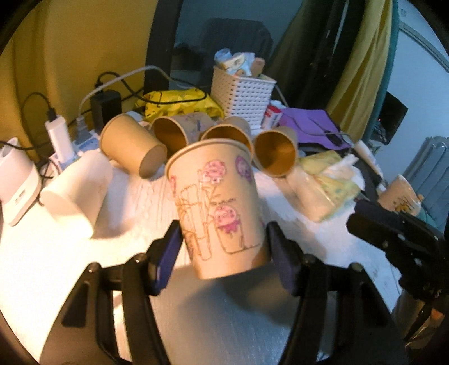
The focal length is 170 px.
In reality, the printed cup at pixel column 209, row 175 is 2.2 inches wide.
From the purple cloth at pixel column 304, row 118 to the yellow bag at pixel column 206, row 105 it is 10.2 inches.
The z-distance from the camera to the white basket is 11.1 inches.
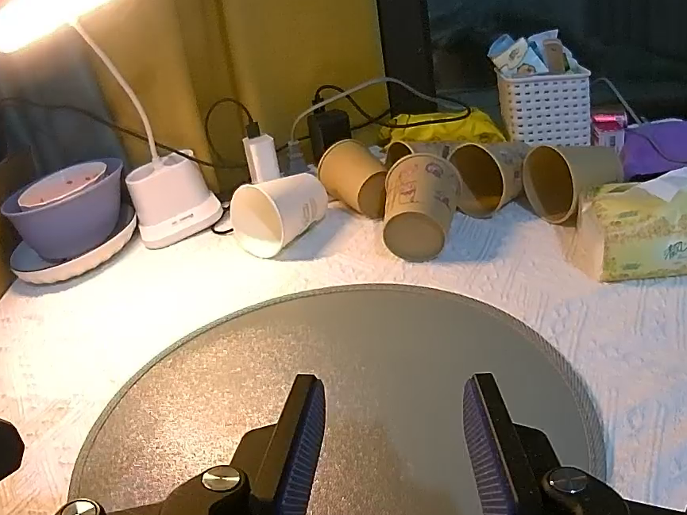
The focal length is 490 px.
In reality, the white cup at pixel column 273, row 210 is 2.4 inches wide.
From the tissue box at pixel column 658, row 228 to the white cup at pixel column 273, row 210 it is 12.7 inches.
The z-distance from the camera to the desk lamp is 21.1 inches.
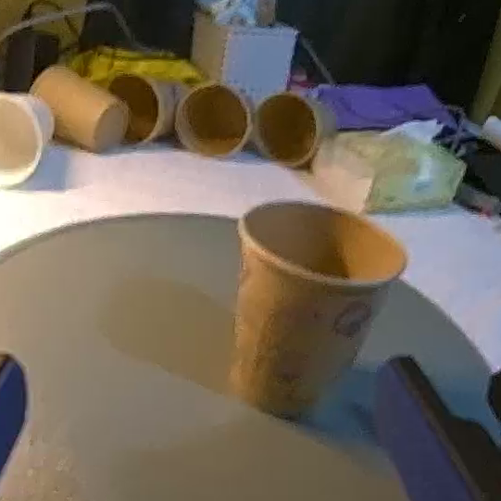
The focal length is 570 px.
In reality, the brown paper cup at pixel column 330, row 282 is 2.3 inches wide.
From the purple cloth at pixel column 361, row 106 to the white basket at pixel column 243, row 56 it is 6.7 inches.
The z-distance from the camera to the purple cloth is 26.8 inches.
